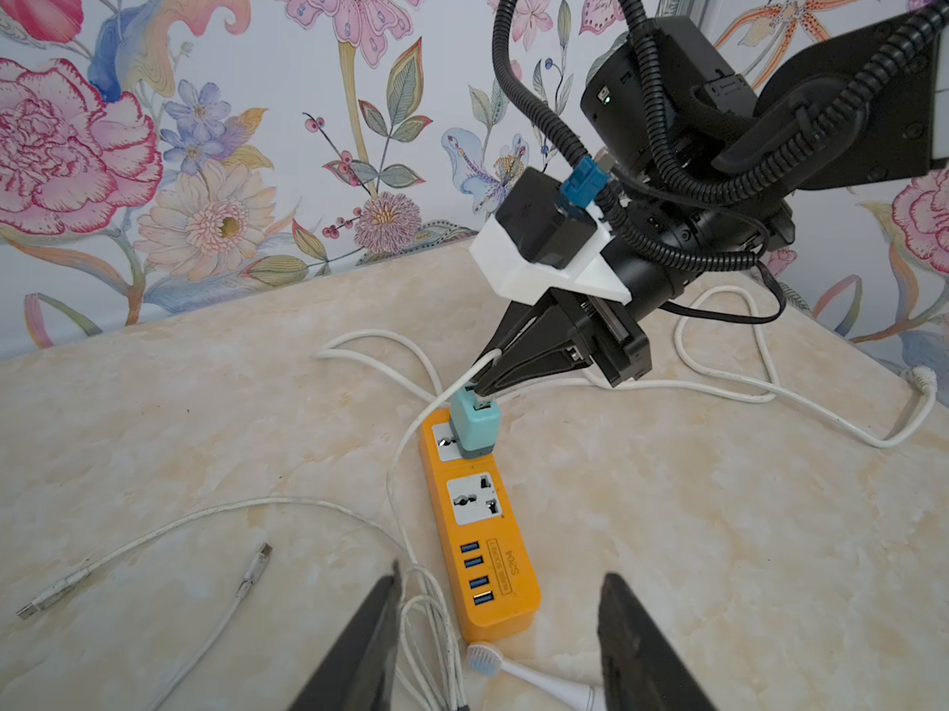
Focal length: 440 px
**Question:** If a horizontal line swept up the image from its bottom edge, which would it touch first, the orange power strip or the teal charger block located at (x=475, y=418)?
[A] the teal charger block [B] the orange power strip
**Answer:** B

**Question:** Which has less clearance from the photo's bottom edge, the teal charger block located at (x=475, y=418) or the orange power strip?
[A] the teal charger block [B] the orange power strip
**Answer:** B

